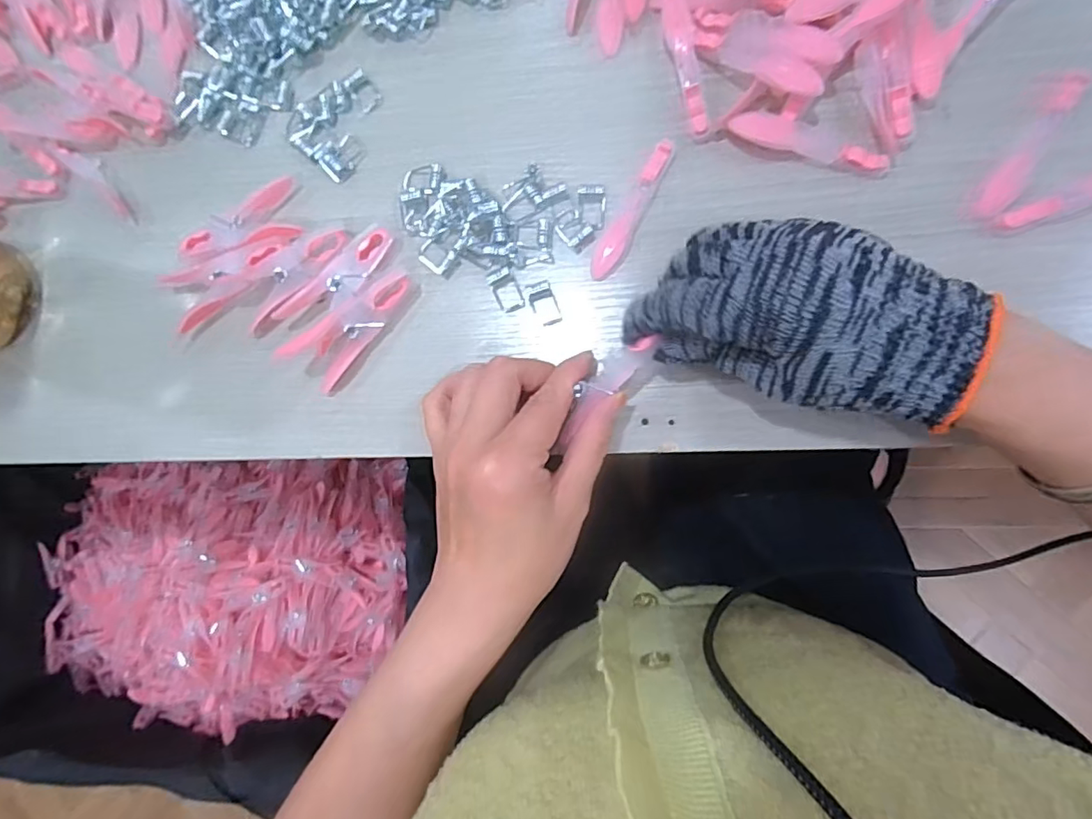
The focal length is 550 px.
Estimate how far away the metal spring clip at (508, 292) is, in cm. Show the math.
Edges: (495, 268), (515, 311)
Real size ≈ 2.5 cm
Apparent size = √((515 - 495)² + (311 - 268)²) = 47 px
Distance from the camera = focal length · real size / apparent size = 550 · 2.5 / 47 = 29.3 cm
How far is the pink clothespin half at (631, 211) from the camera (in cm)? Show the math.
Edges: (671, 140), (593, 280)
Real size ≈ 8.4 cm
Apparent size = √((671 - 593)² + (280 - 140)²) = 160 px
Distance from the camera = focal length · real size / apparent size = 550 · 8.4 / 160 = 28.9 cm
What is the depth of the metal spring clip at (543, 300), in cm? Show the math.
Edges: (535, 283), (552, 325)
Real size ≈ 2.4 cm
Apparent size = √((552 - 535)² + (325 - 283)²) = 45 px
Distance from the camera = focal length · real size / apparent size = 550 · 2.4 / 45 = 29.3 cm
